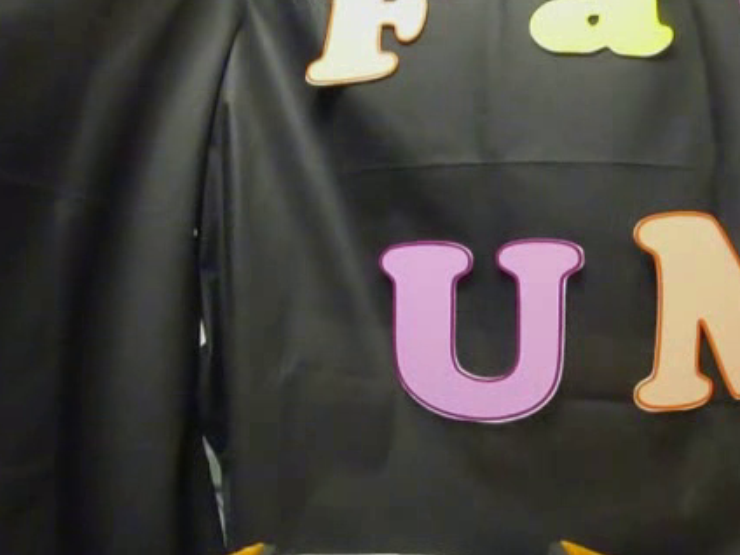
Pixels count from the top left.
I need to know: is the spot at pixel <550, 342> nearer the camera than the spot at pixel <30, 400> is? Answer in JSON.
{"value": false}
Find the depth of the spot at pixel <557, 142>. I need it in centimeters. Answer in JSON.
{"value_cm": 78.0}
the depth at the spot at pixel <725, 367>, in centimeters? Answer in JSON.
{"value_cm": 66.1}
